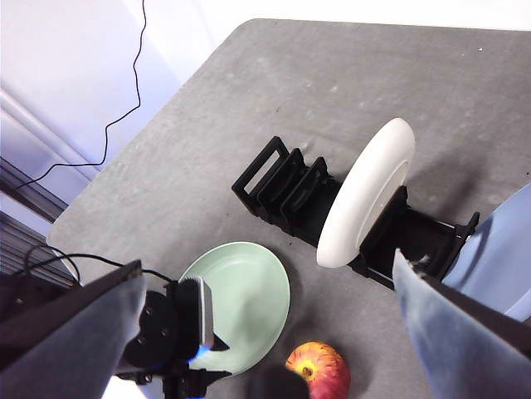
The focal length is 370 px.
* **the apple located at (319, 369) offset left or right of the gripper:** 5.2 centimetres right.
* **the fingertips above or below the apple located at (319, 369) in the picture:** Above.
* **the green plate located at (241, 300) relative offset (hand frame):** 4.4 centimetres left / 27.4 centimetres down / 35.3 centimetres forward.
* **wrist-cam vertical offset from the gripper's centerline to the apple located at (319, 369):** 24.7 centimetres down.
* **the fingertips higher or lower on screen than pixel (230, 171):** Lower.
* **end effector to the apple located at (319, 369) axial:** 19.7 centimetres.
